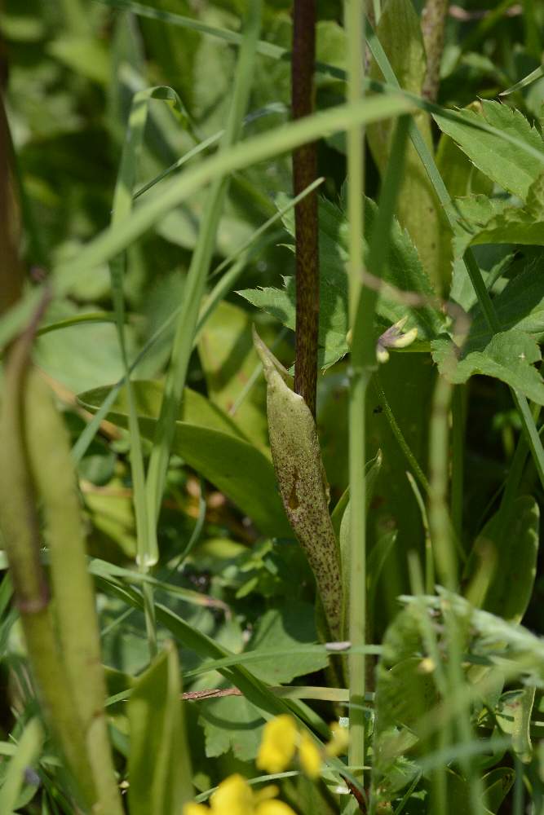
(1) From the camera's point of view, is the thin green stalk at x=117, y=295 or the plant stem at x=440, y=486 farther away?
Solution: The thin green stalk
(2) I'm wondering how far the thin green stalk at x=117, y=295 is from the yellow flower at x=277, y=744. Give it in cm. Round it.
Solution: 10cm
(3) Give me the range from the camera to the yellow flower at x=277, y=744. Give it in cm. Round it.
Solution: 22cm
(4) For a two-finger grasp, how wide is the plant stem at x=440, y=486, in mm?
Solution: 3mm
